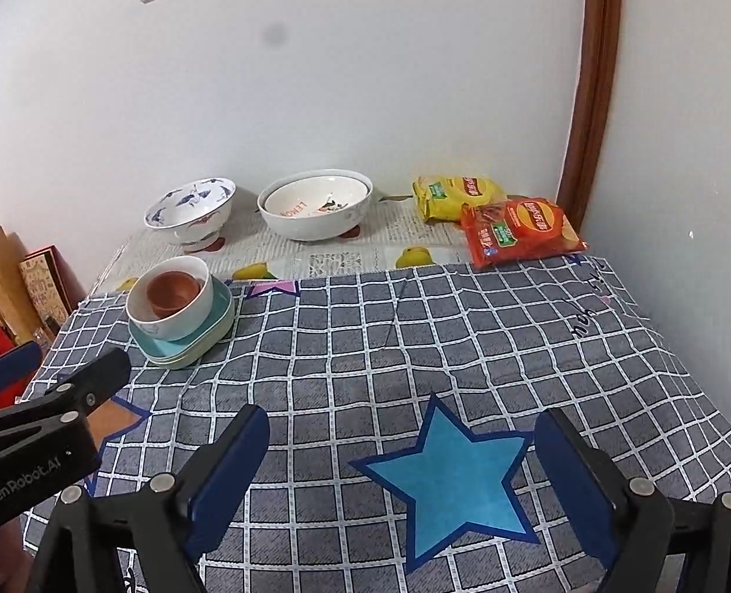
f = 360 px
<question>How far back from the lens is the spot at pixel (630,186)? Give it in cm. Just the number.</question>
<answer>51.8</answer>
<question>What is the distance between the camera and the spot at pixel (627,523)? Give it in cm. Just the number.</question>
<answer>5.4</answer>
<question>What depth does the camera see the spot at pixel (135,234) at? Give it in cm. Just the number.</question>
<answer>67.1</answer>
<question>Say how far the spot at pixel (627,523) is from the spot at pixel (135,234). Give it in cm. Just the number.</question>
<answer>86.1</answer>
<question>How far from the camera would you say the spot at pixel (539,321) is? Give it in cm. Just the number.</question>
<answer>41.7</answer>
